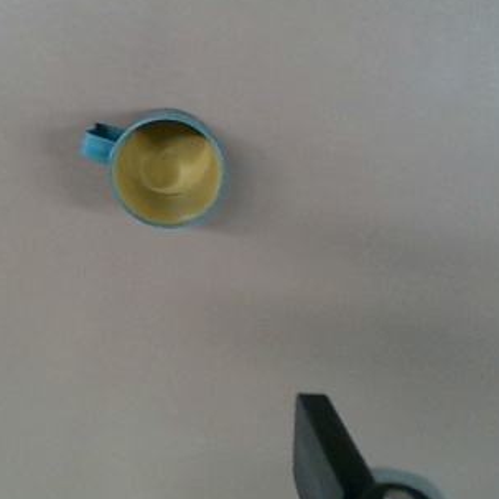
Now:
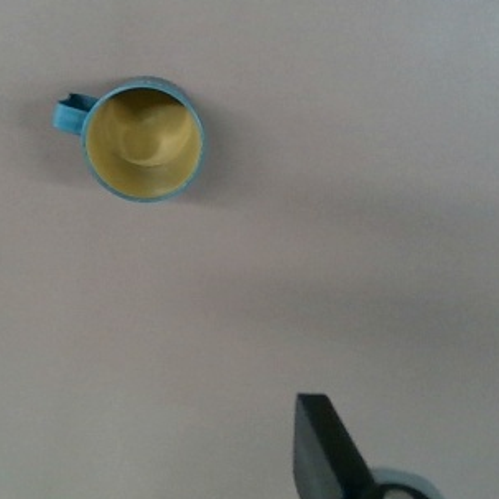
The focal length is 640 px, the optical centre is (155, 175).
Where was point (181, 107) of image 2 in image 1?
[202, 139]
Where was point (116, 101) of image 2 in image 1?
[140, 131]
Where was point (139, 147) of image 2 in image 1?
[159, 175]
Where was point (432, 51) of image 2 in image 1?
[439, 90]
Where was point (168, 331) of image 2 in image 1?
[183, 353]
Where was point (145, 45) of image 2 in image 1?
[167, 79]
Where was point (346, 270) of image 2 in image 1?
[356, 298]
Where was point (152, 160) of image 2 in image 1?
[171, 188]
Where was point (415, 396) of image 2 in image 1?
[422, 422]
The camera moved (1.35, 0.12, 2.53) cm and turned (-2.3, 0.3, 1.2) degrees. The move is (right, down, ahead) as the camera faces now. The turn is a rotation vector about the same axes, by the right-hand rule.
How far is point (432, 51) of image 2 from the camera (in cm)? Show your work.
In image 1: (439, 90)
Lens distortion: small
With the camera's turn undone = (439, 90) rotated by (2.3, -0.3, -1.2) degrees = (435, 58)
Parallax in y = 58 - 51 = 7 px, too small to triangulate
Estimated depth ≈ 50.6 cm
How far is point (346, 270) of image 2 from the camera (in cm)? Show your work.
In image 1: (356, 298)
Lens distortion: small
With the camera's turn undone = (356, 298) rotated by (2.3, -0.3, -1.2) degrees = (353, 267)
Parallax in x = 353 - 346 = 7 px, too small to triangulate
Estimated depth ≈ 55.2 cm
